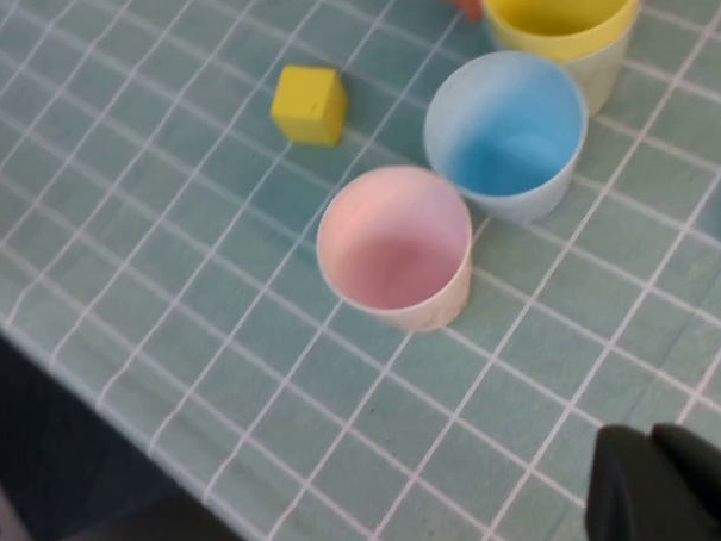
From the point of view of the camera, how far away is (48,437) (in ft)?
4.040

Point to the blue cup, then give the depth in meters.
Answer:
(507, 126), 0.411 meters

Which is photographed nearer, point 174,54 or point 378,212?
point 378,212

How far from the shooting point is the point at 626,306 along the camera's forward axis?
1.325 ft

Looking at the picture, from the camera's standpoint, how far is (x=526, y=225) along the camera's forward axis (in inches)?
17.05

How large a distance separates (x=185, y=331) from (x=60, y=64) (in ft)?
0.838

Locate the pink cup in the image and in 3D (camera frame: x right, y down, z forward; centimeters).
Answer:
(396, 241), at (2.1, -1.7, 42.9)

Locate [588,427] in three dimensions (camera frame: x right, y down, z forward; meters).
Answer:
(0.122, 0.084, 0.388)

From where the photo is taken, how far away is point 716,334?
389mm

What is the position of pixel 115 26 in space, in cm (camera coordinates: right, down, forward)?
(-19.1, -19.0, 56.6)

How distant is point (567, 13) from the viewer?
16.63 inches

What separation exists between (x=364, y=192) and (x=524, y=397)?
0.475 feet

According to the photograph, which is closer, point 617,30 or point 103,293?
point 617,30

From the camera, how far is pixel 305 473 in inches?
16.55

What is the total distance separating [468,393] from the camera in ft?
1.342

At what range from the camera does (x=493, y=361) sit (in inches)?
16.17

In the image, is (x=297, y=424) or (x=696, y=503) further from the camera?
(x=297, y=424)

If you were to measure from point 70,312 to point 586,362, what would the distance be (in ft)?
1.117

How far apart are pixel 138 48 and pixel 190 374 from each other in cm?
26.1
